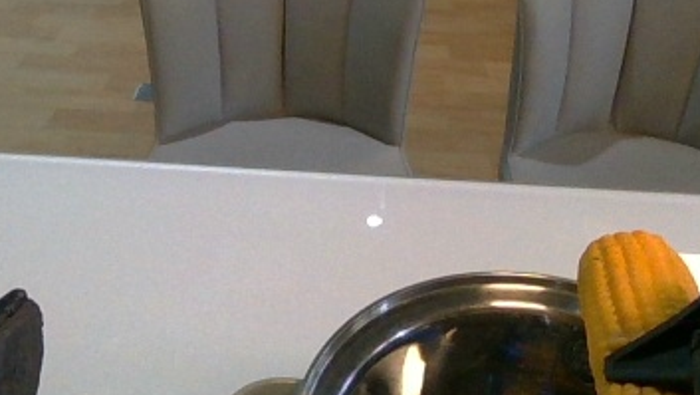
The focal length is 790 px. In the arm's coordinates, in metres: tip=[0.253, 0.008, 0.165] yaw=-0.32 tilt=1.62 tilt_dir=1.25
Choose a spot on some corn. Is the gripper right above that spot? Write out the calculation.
Corn: pixel (635, 280)
Where the gripper would land: below the image
Gap right in the image: about 0.149 m
Gap up in the image: about 0.206 m
Image right, in the arm's axes = (cos(yaw), sin(yaw)) = (cos(-0.32), sin(-0.32)) = (0.949, -0.315)
Image up, in the arm's axes = (-sin(yaw), cos(yaw)) = (0.315, 0.949)
Move = gap right * image right + gap up * image up = 0.149 * (0.949, -0.315) + 0.206 * (0.315, 0.949) = (0.206, 0.149) m
New position = tip + move = (0.253, 0.008) + (0.206, 0.149) = (0.459, 0.157) m
Length of the move = sqrt(0.206^2 + 0.149^2) = 0.254 m
Lined up (within 0.02 m)? 0.254 >= 0.02, so no
